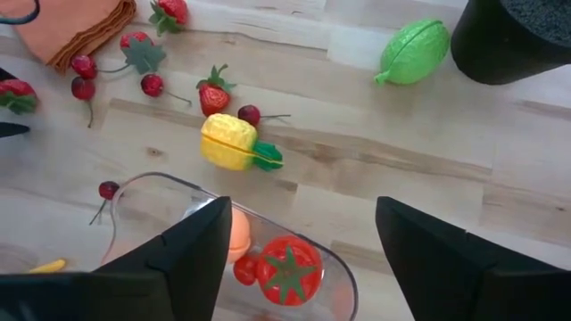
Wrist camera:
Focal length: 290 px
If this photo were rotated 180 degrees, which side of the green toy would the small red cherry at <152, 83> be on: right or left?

right

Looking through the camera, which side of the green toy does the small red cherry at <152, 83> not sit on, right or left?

right

